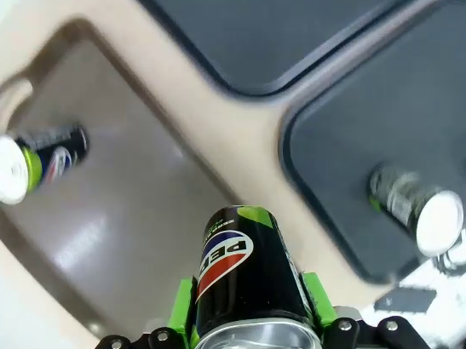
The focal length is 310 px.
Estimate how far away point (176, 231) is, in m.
0.344
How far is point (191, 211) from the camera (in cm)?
33.6
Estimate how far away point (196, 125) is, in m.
0.302
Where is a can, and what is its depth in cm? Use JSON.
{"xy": [259, 344], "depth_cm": 9.9}
